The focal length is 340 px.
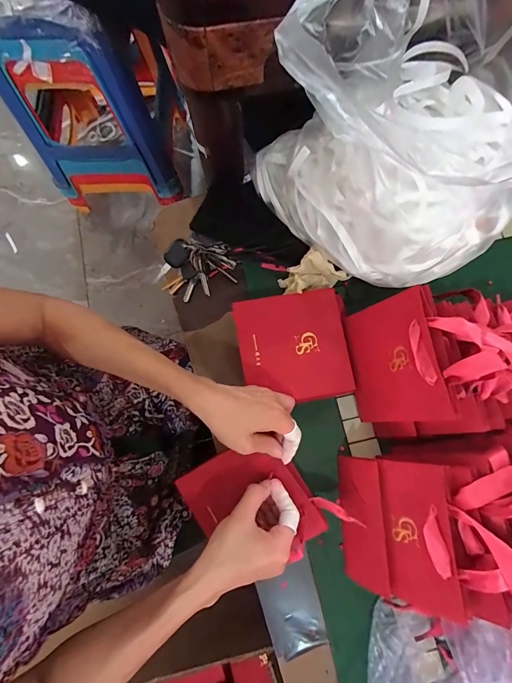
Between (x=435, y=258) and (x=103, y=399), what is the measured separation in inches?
17.81

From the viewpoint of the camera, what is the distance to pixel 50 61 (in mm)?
659

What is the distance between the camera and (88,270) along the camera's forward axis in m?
1.047

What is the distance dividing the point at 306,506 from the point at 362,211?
33.6cm

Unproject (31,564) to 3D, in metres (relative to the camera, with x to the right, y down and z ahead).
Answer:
(-0.173, 0.172, 0.259)

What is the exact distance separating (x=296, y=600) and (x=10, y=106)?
110.3 cm

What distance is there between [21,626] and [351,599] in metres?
0.341

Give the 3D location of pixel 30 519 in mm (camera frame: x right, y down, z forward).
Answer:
(-178, 141, 266)

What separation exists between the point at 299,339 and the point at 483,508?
260 mm

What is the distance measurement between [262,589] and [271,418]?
0.236 m

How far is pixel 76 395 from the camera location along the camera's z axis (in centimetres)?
36.6

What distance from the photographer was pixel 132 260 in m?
1.073

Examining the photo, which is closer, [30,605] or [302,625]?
[30,605]

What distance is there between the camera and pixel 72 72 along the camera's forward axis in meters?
0.677

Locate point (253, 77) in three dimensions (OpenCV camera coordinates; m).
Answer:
(-0.002, -0.290, 0.370)

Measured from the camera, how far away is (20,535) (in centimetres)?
25.4

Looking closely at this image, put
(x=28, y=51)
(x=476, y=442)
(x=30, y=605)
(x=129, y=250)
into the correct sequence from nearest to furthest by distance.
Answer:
(x=30, y=605) < (x=476, y=442) < (x=28, y=51) < (x=129, y=250)

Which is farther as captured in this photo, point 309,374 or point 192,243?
point 192,243

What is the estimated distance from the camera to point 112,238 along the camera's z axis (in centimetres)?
107.6

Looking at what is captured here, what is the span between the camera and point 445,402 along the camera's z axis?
33.7 centimetres

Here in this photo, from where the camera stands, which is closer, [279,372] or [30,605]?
[30,605]

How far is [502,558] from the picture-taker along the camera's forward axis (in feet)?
0.980

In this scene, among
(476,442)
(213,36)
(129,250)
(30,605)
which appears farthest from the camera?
(129,250)
